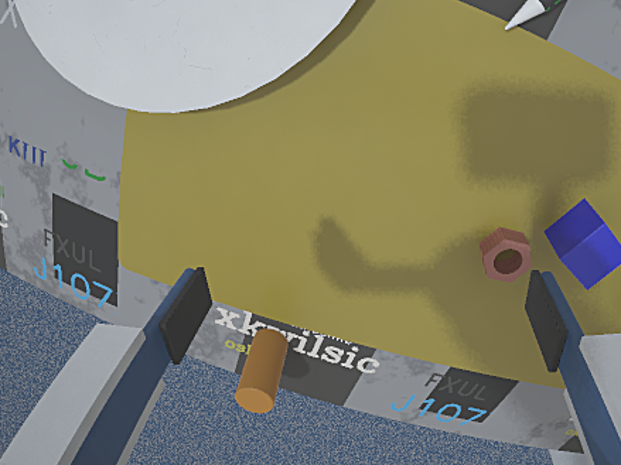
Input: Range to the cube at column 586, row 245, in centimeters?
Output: Its depth is about 19.1 centimeters.
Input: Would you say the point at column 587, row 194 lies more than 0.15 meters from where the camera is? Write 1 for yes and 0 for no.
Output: 1
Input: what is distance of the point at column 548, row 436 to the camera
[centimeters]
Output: It's 31.7 centimeters away.
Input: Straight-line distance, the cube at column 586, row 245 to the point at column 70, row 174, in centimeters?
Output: 29.9 centimeters
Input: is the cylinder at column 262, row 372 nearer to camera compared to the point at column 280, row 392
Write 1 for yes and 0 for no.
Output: 1
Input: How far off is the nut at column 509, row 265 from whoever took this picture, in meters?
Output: The depth is 0.230 meters.
